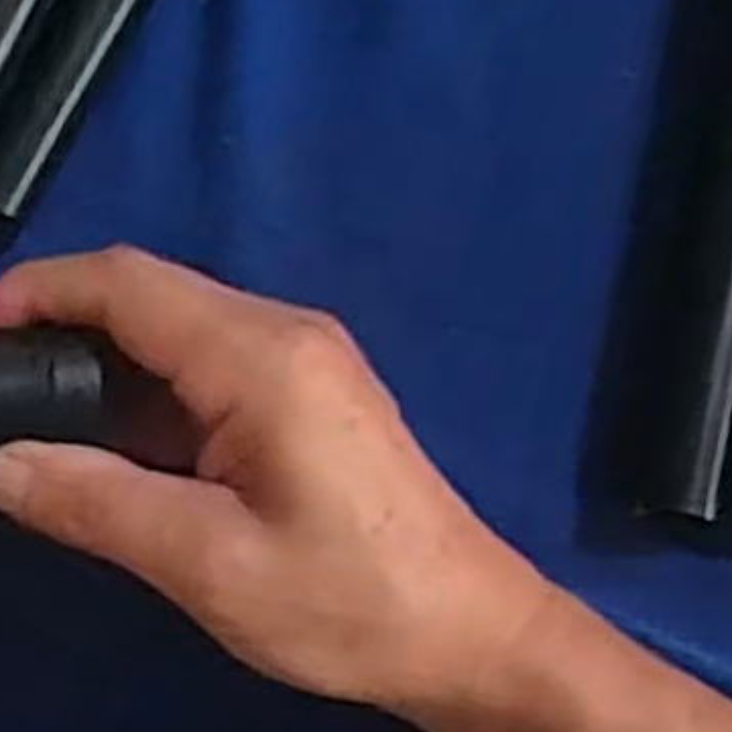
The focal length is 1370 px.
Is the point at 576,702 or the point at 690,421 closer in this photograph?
the point at 576,702

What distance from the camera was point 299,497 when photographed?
0.29 m

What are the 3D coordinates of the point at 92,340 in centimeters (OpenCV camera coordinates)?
(-6.3, -0.6, 31.3)

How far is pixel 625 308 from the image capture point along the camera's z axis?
0.38 meters

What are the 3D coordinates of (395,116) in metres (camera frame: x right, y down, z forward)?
(0.008, -0.070, 0.395)

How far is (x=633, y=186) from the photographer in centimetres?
38.2

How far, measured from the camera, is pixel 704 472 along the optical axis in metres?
0.36

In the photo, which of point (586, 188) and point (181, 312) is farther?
point (586, 188)

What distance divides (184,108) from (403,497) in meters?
0.15

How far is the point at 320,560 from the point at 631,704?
0.08m

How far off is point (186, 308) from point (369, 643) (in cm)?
8.3

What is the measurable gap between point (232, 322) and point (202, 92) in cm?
12.4

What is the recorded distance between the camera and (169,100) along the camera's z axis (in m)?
0.40

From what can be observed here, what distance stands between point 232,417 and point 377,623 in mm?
54

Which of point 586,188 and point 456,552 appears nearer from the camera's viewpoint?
point 456,552

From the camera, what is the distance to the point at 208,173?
0.39 m

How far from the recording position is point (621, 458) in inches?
14.46

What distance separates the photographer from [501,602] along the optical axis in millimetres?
305

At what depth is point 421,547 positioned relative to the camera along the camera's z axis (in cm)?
30.0

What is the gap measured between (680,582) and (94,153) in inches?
7.93

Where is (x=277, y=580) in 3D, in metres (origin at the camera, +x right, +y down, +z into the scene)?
(-0.019, 0.046, 0.289)
